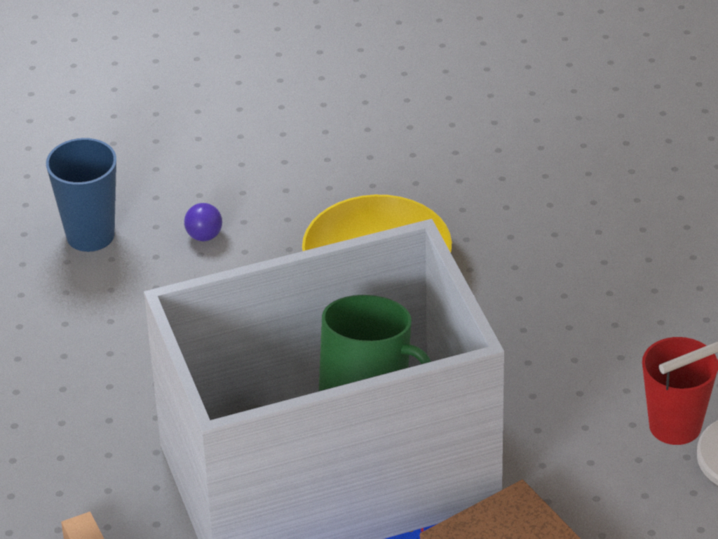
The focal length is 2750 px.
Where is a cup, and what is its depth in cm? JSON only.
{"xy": [85, 191], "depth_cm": 298.1}
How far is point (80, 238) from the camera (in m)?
3.04
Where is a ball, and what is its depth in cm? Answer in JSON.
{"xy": [202, 222], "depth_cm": 303.4}
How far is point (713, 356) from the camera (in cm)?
269.4
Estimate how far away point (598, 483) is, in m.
2.79
